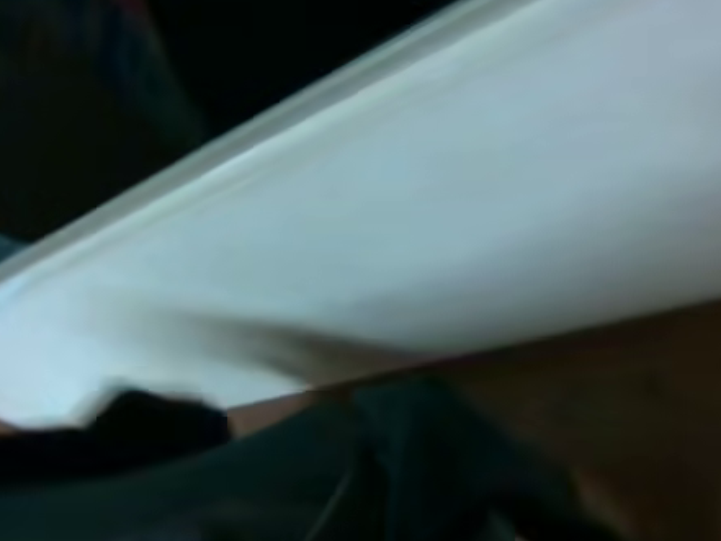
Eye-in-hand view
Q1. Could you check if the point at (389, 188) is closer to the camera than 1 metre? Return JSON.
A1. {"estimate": true}

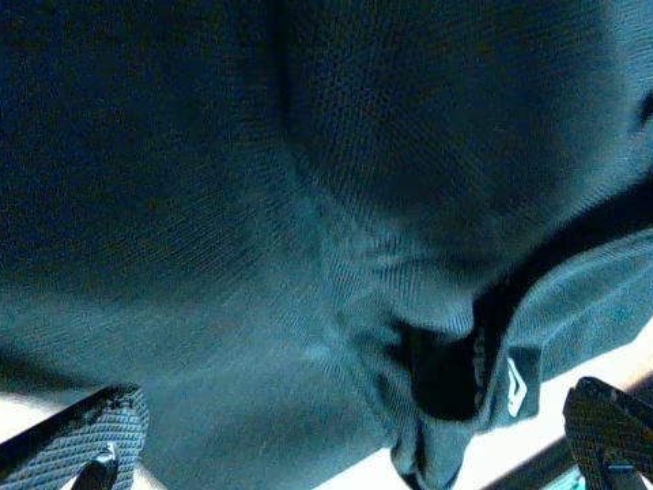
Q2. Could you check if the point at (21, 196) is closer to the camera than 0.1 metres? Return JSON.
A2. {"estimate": true}

